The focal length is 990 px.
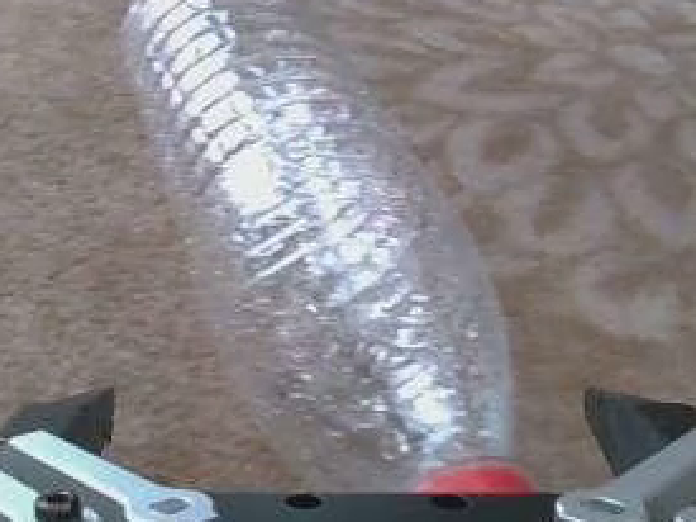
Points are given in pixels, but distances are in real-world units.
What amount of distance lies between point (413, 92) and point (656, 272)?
12.3cm

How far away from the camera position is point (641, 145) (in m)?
0.387

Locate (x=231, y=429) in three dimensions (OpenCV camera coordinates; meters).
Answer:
(-0.027, 0.039, 0.232)

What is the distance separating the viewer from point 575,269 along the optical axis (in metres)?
0.311

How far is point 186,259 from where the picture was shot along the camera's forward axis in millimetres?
279

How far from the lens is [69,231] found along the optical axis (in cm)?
28.0

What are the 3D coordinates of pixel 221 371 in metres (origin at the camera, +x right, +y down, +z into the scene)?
(-0.032, 0.027, 0.248)

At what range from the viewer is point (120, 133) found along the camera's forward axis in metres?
0.327

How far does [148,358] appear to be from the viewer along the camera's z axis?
24.6 centimetres

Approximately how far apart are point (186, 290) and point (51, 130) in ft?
0.295

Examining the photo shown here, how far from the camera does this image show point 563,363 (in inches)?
10.79

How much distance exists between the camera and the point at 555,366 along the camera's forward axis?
0.894ft

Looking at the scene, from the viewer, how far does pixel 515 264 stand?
308mm

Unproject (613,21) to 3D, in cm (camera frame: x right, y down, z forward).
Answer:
(13.2, -12.0, 49.1)
